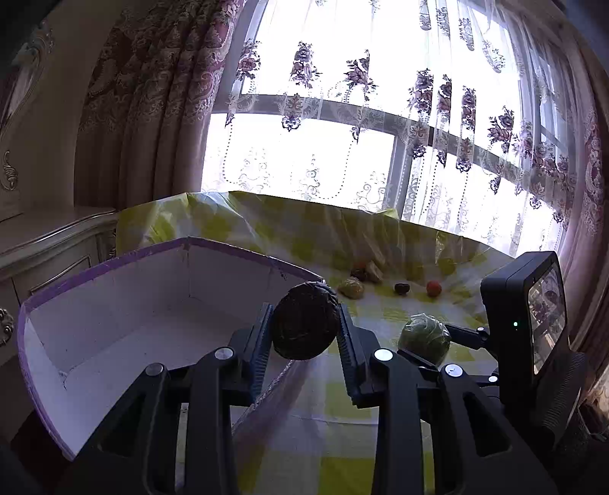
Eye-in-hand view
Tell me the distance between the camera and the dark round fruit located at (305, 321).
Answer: 10.9 centimetres
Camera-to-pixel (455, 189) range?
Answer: 67.1 centimetres
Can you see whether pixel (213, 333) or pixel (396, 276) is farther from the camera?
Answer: pixel (396, 276)
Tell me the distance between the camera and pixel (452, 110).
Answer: 59.0 centimetres
